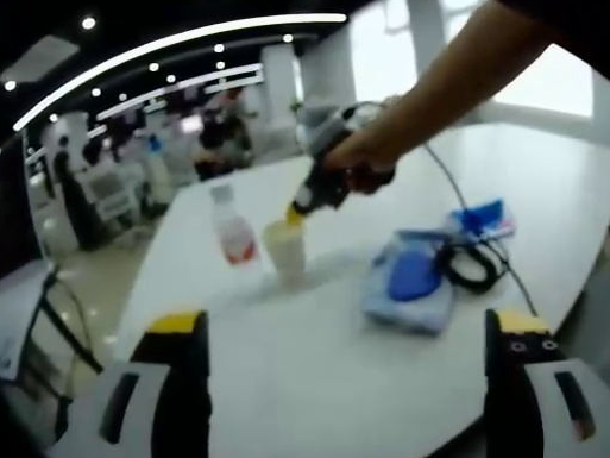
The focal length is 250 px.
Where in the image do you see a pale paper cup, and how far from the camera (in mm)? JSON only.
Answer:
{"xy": [285, 248], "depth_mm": 372}

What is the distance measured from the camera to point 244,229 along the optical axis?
35.0 cm

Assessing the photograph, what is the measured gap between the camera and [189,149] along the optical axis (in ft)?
7.586

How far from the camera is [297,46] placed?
549.6 centimetres

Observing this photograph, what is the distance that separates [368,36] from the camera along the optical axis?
3318 mm

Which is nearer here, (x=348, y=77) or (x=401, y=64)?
(x=401, y=64)

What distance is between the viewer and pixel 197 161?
226.9cm

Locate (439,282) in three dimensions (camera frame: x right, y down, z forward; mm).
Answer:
(185, 79, 312)

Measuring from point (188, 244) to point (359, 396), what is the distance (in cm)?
51.9

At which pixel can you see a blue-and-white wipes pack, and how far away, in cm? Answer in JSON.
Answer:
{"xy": [412, 282], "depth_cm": 32.7}

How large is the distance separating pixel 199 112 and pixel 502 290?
3.519 meters

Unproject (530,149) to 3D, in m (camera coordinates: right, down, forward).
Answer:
(1.079, -0.368, 0.806)

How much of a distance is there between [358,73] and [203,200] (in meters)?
4.376

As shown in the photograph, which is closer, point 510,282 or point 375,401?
point 375,401

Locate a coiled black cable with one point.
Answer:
[467, 264]

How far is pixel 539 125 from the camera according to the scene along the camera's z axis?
4.660 feet

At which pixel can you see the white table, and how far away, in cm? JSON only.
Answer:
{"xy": [310, 393], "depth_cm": 22.7}

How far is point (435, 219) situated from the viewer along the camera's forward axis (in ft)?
1.561

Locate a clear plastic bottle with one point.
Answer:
(234, 229)

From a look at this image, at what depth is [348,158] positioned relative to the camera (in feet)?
0.985

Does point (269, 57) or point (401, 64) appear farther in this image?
point (269, 57)

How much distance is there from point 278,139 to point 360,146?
2.388 meters
